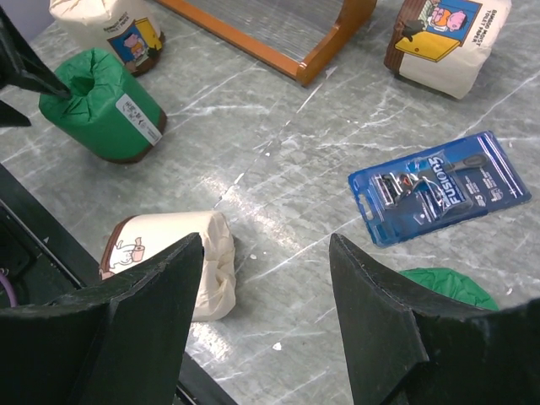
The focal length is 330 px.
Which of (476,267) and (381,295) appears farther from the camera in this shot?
(476,267)

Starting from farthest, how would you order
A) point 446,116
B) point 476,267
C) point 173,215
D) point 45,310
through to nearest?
1. point 446,116
2. point 476,267
3. point 173,215
4. point 45,310

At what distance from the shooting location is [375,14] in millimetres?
524

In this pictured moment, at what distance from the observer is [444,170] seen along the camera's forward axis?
1.281 ft

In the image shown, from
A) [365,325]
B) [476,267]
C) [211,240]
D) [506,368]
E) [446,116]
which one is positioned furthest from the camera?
[446,116]

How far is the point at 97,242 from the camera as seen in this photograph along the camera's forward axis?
44.6 centimetres

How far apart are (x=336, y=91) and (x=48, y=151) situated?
0.450 meters

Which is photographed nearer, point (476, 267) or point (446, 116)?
point (476, 267)

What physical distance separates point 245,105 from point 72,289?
344 mm

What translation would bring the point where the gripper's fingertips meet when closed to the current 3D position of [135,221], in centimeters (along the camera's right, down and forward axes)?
(-14.4, 0.4, 20.1)

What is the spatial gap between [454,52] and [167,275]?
0.417 m

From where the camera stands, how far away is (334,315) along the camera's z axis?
37.6cm

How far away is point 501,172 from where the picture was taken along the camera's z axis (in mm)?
407

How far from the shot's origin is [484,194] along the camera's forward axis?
1.313 feet

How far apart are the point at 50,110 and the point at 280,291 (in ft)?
1.145

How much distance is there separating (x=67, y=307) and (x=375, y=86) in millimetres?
487

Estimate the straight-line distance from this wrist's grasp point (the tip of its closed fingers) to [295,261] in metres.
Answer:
0.261

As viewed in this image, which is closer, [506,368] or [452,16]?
[506,368]

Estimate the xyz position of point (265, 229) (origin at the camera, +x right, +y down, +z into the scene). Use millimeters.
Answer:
(-14, 37, 422)

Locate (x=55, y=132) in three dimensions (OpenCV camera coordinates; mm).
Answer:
(-352, -108, 522)

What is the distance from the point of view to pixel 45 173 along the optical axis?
1.631 ft

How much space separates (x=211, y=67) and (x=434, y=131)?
34.9 cm

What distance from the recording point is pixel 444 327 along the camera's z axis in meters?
0.045

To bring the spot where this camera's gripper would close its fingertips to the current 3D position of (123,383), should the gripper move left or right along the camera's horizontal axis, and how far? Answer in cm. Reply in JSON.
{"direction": "left", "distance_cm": 3.0}

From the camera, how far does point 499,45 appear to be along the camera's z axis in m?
0.476

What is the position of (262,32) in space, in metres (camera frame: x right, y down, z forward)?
(-0.022, -0.275, 0.539)

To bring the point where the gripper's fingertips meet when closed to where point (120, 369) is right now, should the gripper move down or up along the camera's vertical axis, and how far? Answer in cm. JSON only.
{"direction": "down", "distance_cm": 1.9}
